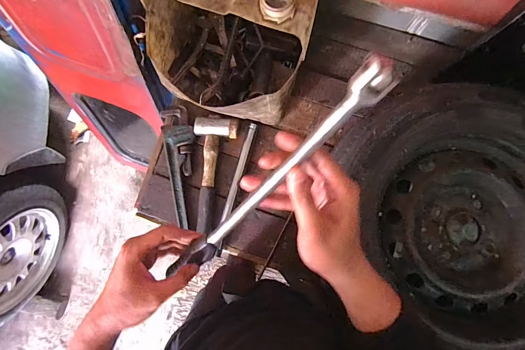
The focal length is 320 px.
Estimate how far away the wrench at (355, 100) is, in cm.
31.2
